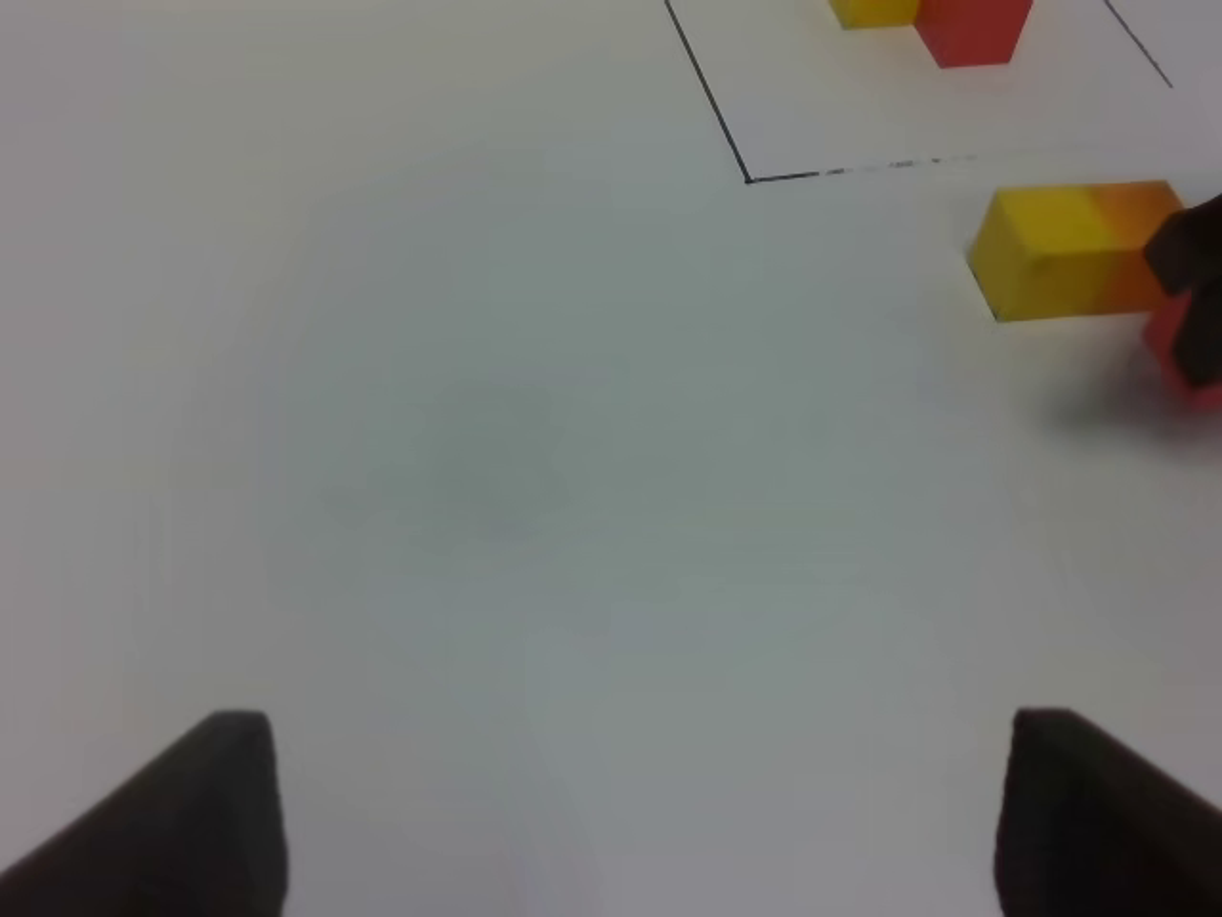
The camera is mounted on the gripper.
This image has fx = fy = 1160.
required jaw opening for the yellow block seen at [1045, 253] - 0.060 metres.
